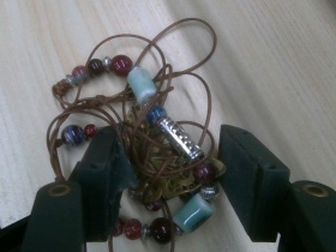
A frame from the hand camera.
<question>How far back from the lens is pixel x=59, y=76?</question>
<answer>The z-distance from the camera to pixel x=59, y=76 is 4.6 in.</answer>
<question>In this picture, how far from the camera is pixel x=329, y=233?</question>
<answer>The camera's distance to pixel x=329, y=233 comes out to 2.1 in.</answer>
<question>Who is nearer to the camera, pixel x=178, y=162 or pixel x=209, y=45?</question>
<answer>In this photo, of pixel x=178, y=162 and pixel x=209, y=45, the one closer to the camera is pixel x=178, y=162.</answer>
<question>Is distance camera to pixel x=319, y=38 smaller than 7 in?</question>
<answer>Yes.</answer>
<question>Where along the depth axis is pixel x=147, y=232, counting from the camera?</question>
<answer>Looking through the camera, pixel x=147, y=232 is about 4.0 in away.</answer>
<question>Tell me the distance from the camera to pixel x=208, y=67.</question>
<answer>Looking through the camera, pixel x=208, y=67 is about 4.8 in away.</answer>
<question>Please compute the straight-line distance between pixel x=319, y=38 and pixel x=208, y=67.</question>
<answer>As the crow flies, pixel x=319, y=38 to pixel x=208, y=67 is 2.1 in.</answer>
